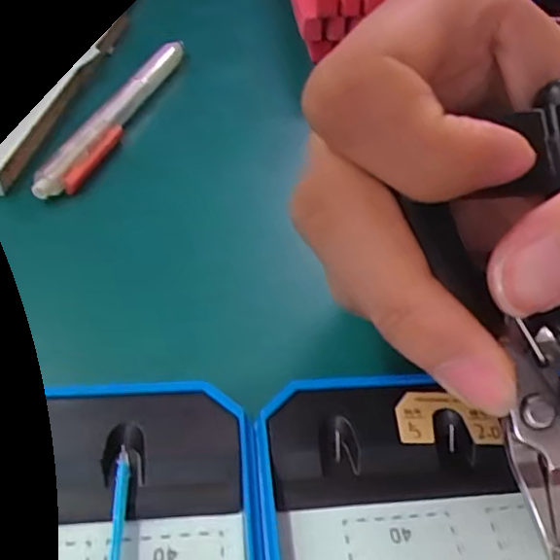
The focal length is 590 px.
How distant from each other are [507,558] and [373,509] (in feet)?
0.09

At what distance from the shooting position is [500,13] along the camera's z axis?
0.412ft

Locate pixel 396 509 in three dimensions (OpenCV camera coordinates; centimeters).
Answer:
(2.4, 4.8, 12.4)

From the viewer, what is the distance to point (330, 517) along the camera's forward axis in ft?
0.40

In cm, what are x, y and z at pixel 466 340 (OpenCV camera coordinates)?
(3.4, 1.1, 10.9)

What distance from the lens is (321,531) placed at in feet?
0.40

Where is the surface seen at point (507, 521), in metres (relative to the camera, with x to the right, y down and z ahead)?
(0.047, 0.050, 0.123)

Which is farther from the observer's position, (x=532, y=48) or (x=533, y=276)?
(x=532, y=48)

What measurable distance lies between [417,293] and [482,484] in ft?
0.16

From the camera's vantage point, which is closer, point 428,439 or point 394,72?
point 394,72

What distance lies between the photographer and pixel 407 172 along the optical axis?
4.27 inches

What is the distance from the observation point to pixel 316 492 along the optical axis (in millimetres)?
125

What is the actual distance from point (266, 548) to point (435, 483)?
3.9cm

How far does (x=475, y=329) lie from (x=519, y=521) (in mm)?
46

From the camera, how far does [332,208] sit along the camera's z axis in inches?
4.54

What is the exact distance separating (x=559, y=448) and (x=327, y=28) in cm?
23.9

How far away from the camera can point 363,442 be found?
0.425 feet

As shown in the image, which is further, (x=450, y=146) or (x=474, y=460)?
(x=474, y=460)

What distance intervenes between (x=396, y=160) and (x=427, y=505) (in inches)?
2.82

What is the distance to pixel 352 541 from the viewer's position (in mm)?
119

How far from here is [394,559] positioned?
0.12 meters
